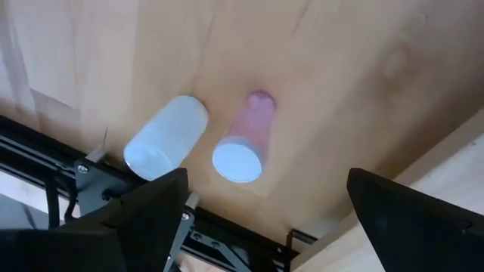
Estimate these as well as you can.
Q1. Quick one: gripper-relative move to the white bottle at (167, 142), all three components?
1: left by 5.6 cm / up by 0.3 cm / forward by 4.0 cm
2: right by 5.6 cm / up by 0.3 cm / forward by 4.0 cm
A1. 1

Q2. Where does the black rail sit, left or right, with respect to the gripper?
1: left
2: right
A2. 1

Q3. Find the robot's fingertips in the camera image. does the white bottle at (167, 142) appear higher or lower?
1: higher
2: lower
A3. 1

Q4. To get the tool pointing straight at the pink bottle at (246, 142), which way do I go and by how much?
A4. left by 0.9 cm / up by 1.3 cm

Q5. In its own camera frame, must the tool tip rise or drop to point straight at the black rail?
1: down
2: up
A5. 1

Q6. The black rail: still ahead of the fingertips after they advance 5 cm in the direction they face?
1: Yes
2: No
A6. 1

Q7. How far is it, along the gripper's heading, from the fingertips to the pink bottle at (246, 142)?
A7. 1.5 cm

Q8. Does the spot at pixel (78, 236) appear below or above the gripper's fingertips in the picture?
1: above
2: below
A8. 2

